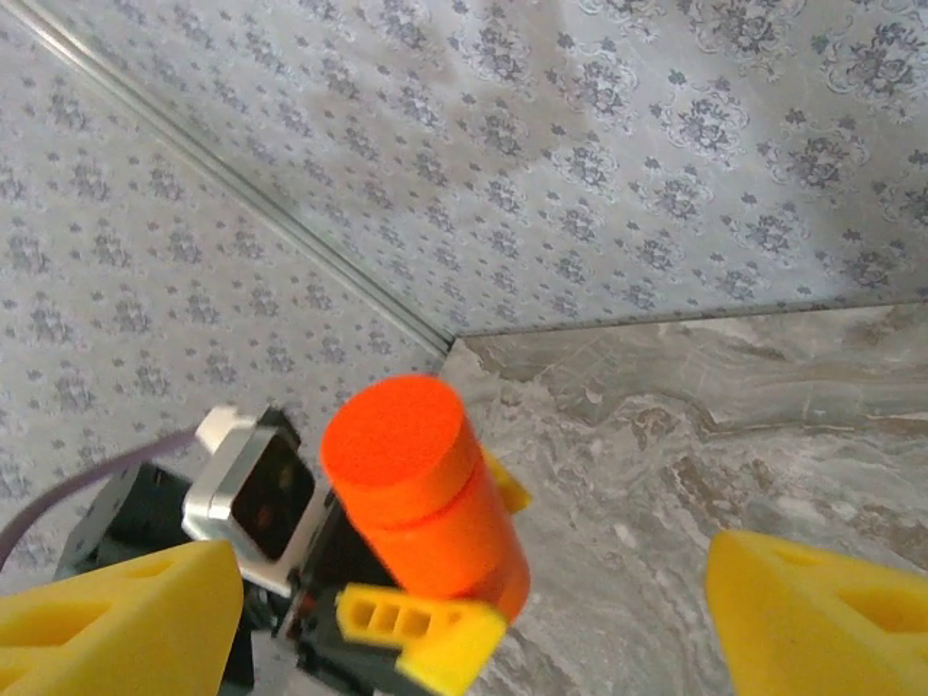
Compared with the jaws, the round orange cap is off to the left.
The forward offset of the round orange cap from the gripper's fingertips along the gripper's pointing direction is 81 mm.
